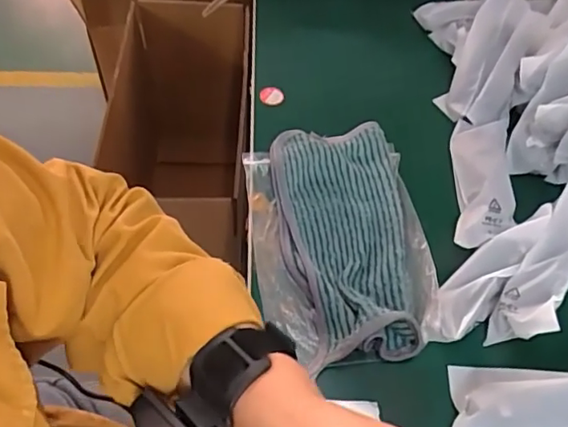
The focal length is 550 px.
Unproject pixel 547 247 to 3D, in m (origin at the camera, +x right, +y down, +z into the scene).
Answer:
(0.212, 0.027, 0.444)

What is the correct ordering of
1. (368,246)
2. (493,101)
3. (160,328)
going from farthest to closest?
(493,101), (368,246), (160,328)

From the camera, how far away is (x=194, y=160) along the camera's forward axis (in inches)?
57.90

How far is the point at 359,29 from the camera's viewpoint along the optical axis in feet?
2.197

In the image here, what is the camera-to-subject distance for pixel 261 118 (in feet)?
2.452

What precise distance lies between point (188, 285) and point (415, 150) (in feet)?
1.127

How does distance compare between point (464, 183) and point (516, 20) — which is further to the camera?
point (516, 20)

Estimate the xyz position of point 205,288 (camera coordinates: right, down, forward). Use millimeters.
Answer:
(-45, 43, 317)

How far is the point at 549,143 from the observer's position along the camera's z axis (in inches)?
20.00

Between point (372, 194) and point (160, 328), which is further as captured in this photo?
point (372, 194)

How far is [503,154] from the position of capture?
0.504 metres

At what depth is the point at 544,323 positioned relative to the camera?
0.395 meters

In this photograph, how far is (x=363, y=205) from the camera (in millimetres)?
487

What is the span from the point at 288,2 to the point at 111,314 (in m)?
0.502

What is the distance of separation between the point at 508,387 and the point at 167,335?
238mm

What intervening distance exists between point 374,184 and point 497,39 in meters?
0.212

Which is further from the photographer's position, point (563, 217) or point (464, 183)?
point (464, 183)

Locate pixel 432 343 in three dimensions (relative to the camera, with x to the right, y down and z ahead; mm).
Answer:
(115, 101, 427)

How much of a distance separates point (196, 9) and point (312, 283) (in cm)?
92.7

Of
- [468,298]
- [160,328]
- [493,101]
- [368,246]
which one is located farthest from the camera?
[493,101]

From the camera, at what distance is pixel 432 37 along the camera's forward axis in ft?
2.048

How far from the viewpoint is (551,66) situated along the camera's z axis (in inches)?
20.90

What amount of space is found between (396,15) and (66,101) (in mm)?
1268
